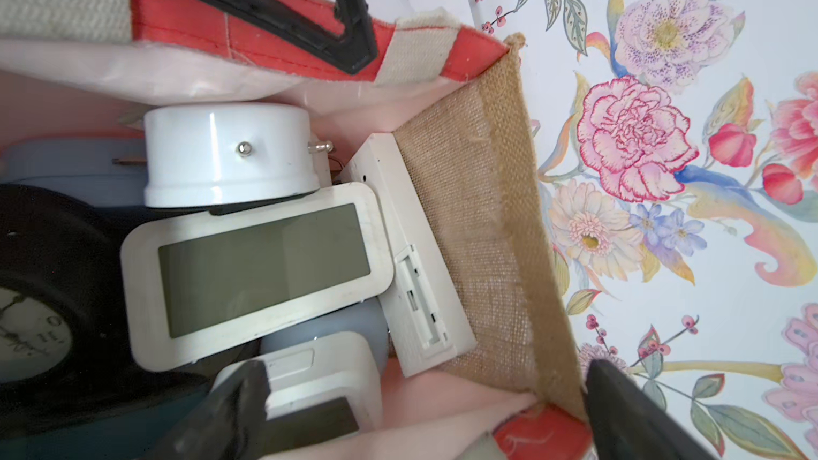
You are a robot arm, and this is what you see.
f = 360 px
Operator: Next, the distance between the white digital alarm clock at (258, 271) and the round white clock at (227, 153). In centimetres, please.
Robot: Around 6.7 centimetres.
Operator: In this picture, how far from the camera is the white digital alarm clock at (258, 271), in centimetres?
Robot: Somewhere near 20.0 centimetres.
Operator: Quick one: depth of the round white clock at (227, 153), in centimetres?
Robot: 16.7 centimetres or so.
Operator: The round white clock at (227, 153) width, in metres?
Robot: About 0.043 metres.
